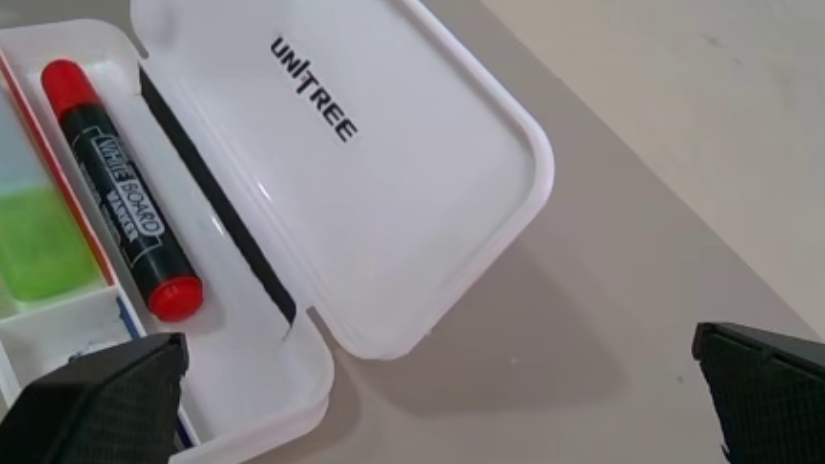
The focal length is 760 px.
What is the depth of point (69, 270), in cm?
24.0
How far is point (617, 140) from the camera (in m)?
0.380
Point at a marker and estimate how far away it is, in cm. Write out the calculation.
Position in the image: (170, 287)
Opposite edges: (97, 201), (143, 177)
Span in pixels = sqrt((143 - 97)^2 + (201 - 177)^2) = 52 px
Actual span: about 1.7 cm
Distance from the camera = focal length * actual span / span in pixels = 760 * 1.7 / 52 = 24.8 cm
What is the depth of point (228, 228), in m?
0.272
